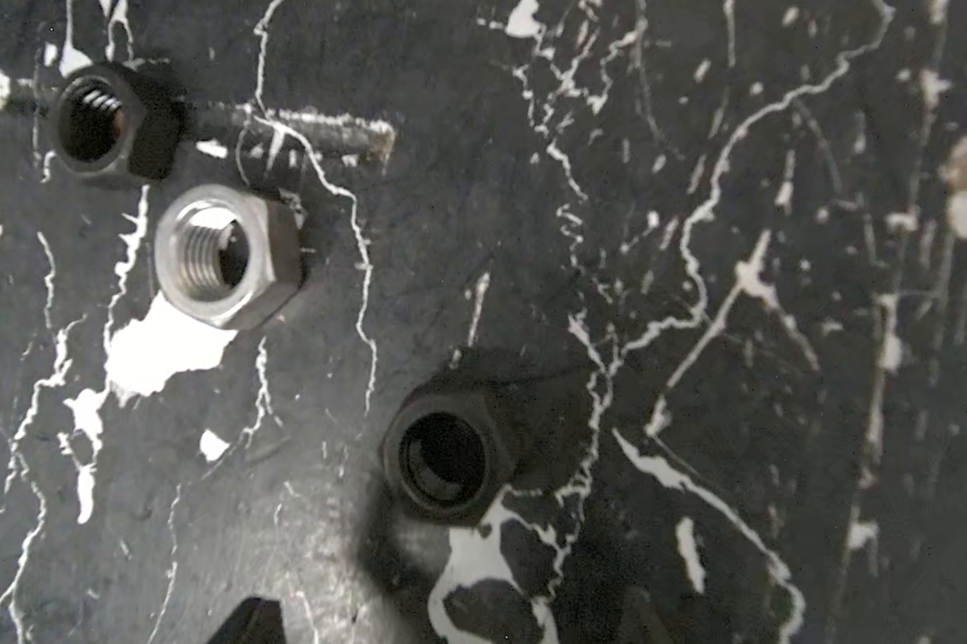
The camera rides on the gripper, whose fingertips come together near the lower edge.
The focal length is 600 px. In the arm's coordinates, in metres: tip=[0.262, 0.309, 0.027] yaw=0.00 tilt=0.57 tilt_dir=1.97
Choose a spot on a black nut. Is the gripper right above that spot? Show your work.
Black nut: pixel (448, 450)
Where the gripper would land: (475, 591)
Gap right in the image ≈ -0.005 m
Gap up in the image ≈ 0.024 m
Image right, in the arm's axes = (cos(yaw), sin(yaw)) = (cos(0.00), sin(0.00)) = (1.000, 0.000)
Image up, in the arm's axes = (-sin(yaw), cos(yaw)) = (0.000, 1.000)
Move = gap right * image right + gap up * image up = -0.005 * (1.000, 0.000) + 0.024 * (0.000, 1.000) = (-0.005, 0.024) m
New position = tip + move = (0.262, 0.309) + (-0.005, 0.024) = (0.257, 0.333) m
Length of the move = sqrt((-0.005)^2 + 0.024^2) = 0.025 m
Lined up (within 0.02 m)? 0.025 >= 0.02, so no
